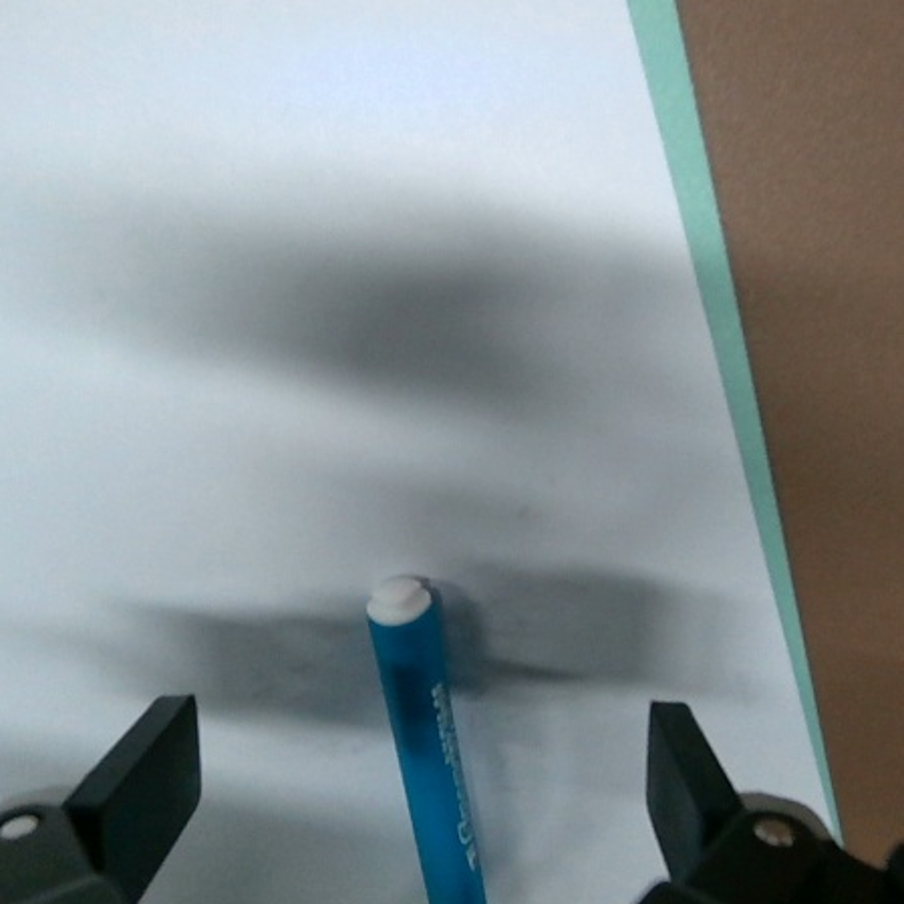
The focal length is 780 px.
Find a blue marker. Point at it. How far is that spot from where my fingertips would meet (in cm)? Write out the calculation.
Where the fingertips would meet: pixel (430, 722), depth ≈ 16.4 cm
Blue marker: pixel (433, 758), depth ≈ 18.6 cm
Forward = object depth − fingertip depth = 18.6 − 16.4 = 2.2 cm
Right of the fingertips ≈ -0.1 cm
Down from the fingertips ≈ 1.7 cm
Straight-line distance = √(forward² + right² + down²) = √(2.2² + (-0.1)² + 1.7²) = 2.8 cm
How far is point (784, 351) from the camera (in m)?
0.18
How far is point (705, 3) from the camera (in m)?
0.16
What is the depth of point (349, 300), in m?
0.17
